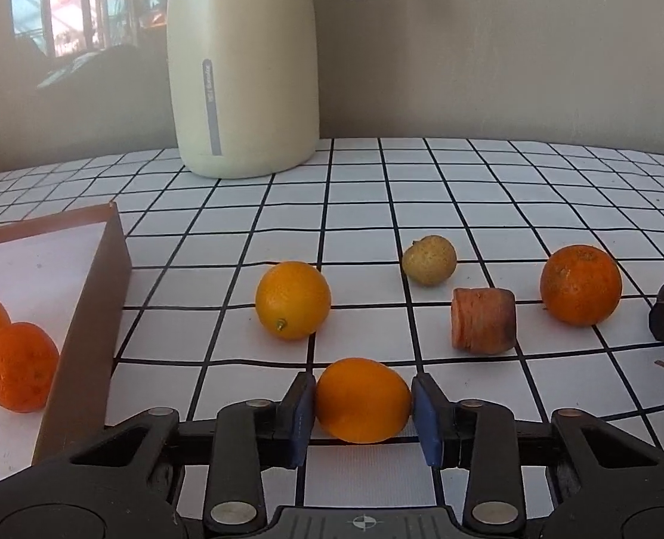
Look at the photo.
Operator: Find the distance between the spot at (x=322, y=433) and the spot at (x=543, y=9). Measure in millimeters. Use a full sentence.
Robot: The segment joining the spot at (x=322, y=433) and the spot at (x=543, y=9) has a length of 483 mm.
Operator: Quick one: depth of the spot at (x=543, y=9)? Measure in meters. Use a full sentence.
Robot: The distance between the lens and the spot at (x=543, y=9) is 0.394 m.
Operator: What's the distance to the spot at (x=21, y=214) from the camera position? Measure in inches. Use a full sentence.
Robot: In this image, the depth of the spot at (x=21, y=214) is roughly 14.0 in.
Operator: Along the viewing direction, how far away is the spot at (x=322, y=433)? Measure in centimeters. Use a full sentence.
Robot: The camera is separated from the spot at (x=322, y=433) by 16.2 cm.
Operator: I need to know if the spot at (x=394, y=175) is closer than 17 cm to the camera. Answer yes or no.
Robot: no
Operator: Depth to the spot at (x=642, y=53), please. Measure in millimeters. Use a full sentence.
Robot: From the lens, the spot at (x=642, y=53) is about 401 mm away.
